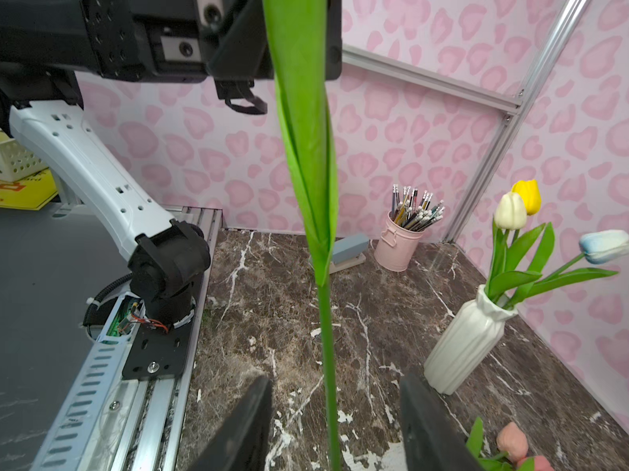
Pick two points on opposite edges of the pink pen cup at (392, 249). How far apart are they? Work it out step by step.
Real size: about 10.6 cm
Opposite edges: (384, 267), (403, 228)
Size in the image = sqrt((403 - 384)^2 + (267 - 228)^2) = 43 px
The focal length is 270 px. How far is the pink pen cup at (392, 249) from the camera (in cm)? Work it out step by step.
Depth = focal length * real size / size in the image = 270 * 10.6 / 43 = 66.6 cm
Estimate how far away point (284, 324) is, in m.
0.46
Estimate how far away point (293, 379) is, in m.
0.39
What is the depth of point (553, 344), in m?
0.60
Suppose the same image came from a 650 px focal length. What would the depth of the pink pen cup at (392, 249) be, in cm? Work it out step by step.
Depth = focal length * real size / size in the image = 650 * 10.6 / 43 = 160.2 cm
